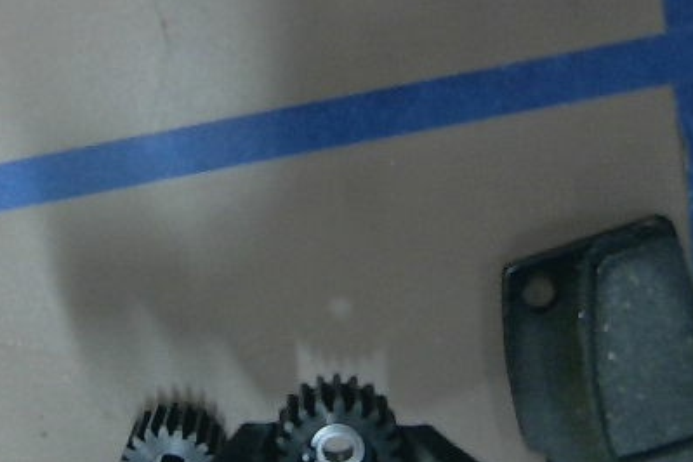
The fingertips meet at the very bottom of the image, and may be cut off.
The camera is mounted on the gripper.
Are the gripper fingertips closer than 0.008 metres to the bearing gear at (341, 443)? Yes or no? no
